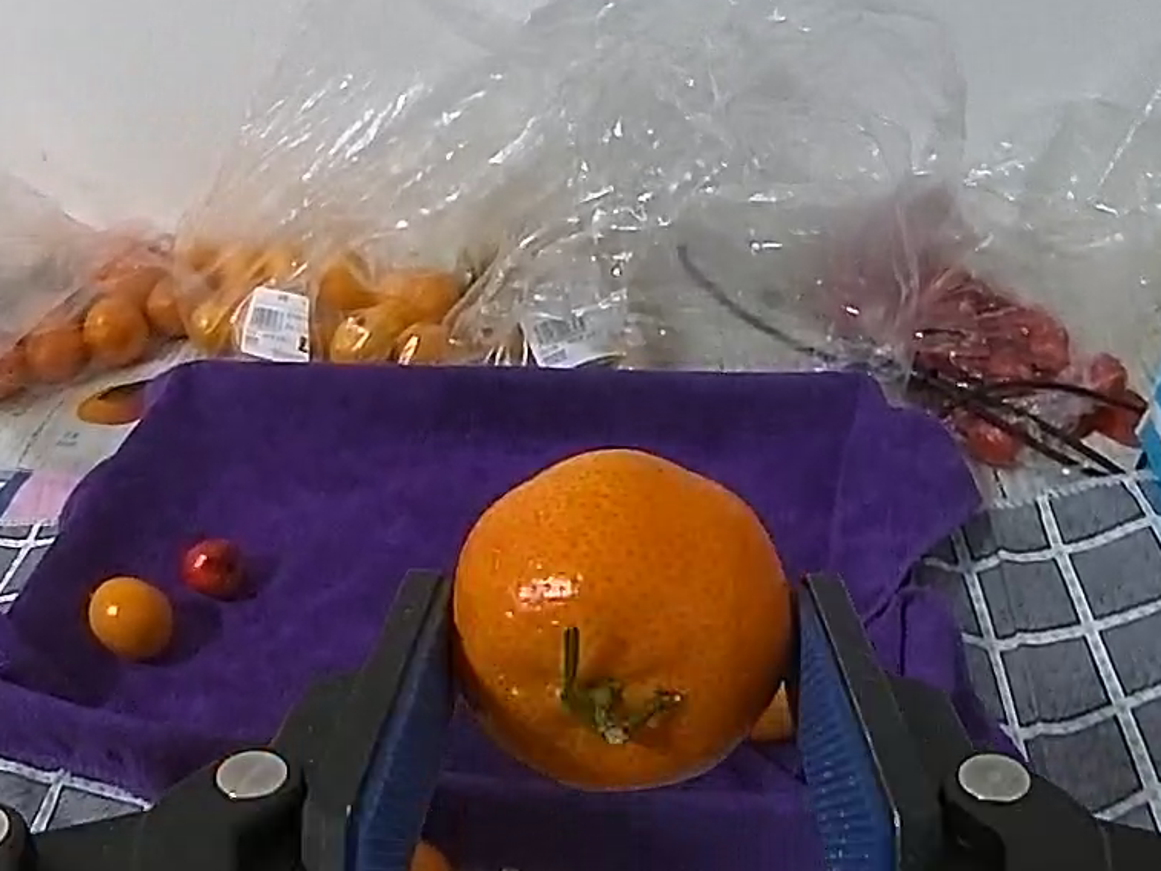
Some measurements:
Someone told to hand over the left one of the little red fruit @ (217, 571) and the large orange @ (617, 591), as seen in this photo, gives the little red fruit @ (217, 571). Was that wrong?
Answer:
No
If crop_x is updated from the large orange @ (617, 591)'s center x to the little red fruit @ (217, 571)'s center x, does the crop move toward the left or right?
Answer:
Left
